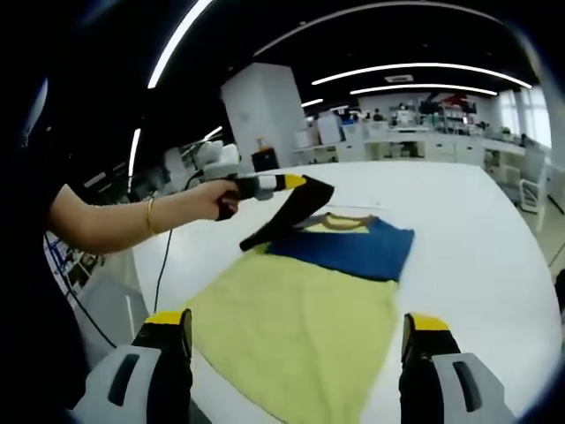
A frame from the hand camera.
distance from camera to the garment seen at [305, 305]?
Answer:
0.265 m
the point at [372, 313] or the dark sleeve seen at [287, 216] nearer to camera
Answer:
the point at [372, 313]
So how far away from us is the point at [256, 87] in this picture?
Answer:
2.397 m
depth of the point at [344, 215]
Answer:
0.488 m
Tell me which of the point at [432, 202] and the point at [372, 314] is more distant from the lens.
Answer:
the point at [432, 202]
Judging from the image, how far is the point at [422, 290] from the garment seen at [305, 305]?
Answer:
0.180 m
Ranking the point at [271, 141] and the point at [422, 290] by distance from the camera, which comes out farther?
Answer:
the point at [271, 141]
